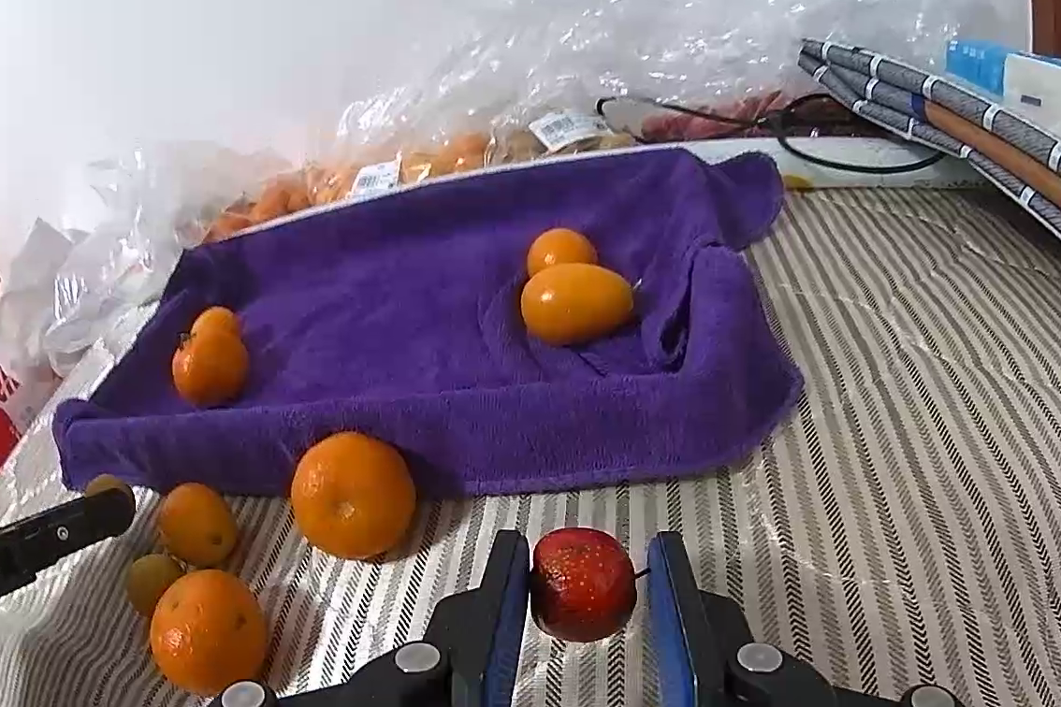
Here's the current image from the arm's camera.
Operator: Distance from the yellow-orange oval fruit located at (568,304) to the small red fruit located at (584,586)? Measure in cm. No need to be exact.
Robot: ~12 cm
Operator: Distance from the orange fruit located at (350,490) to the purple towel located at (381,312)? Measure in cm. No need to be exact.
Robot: ~15 cm
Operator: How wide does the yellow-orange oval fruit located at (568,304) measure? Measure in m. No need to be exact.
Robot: ~0.03 m
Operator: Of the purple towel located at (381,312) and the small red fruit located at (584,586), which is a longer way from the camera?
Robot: The purple towel
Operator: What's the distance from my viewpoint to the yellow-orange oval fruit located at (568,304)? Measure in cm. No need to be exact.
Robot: ~21 cm
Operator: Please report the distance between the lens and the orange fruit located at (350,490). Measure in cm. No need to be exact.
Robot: ~16 cm
